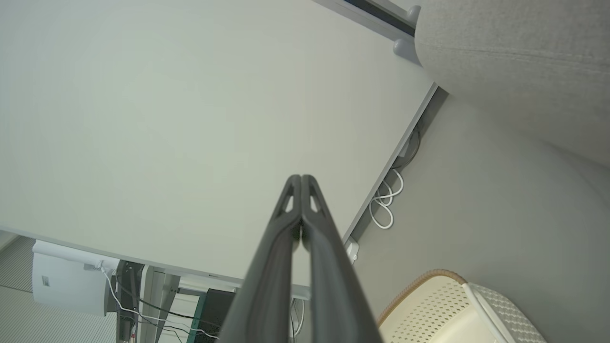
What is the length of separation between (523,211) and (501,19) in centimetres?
40.1

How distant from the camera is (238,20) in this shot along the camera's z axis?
54.1 cm

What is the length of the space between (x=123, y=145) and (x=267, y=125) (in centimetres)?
40.8

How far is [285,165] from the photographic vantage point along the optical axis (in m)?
0.72

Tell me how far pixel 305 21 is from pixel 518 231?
63.9 cm

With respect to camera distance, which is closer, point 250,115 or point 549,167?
point 549,167

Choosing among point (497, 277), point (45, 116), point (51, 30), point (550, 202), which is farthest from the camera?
point (45, 116)

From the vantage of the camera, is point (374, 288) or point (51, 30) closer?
point (51, 30)

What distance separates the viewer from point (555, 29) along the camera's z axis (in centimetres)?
15.3

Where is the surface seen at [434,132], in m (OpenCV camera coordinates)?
(0.403, -0.116, 0.712)

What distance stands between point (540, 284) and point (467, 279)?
0.13 metres

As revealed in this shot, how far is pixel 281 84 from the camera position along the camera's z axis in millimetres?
615

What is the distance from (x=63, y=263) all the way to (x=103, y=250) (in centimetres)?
21.5

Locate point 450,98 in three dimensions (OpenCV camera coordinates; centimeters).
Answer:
(44.0, -21.3, 68.6)

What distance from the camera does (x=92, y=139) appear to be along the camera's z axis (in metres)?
0.62

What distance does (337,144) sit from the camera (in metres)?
0.71

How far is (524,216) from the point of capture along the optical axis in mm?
424

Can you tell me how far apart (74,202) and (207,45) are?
649mm

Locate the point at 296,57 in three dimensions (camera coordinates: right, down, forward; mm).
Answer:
(-18, -286, 591)

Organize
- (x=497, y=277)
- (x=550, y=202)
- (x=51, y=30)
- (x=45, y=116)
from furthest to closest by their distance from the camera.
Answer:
(x=45, y=116) > (x=51, y=30) > (x=497, y=277) > (x=550, y=202)

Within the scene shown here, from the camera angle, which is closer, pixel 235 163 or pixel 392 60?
pixel 392 60

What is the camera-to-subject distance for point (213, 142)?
0.67 meters

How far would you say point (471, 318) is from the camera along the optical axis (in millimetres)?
445
